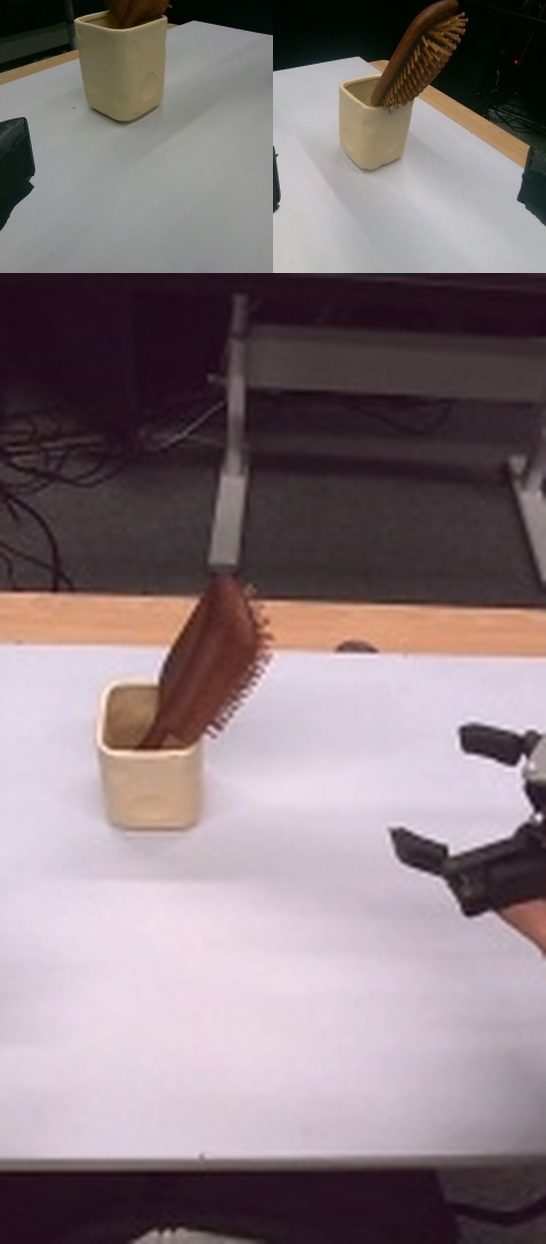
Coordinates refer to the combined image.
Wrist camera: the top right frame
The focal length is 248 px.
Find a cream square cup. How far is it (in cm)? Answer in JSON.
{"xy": [373, 125], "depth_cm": 30.4}
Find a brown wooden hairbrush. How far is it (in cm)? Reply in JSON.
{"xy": [421, 54], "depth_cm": 22.1}
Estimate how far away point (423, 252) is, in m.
0.272
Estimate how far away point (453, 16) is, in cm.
21.5
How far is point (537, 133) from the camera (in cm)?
170.9
